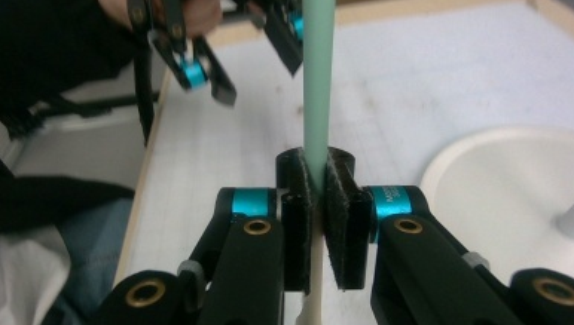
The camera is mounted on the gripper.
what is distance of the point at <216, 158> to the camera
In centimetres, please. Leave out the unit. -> 33.1
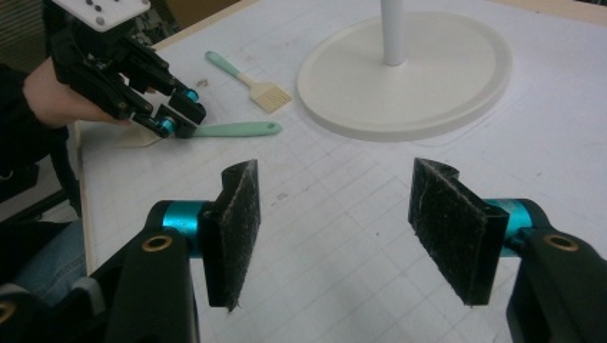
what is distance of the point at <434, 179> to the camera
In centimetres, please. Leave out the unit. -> 8.9
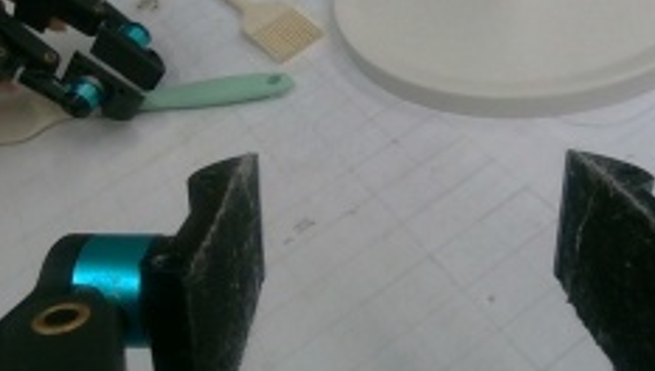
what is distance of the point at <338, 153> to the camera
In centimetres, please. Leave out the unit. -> 27.7
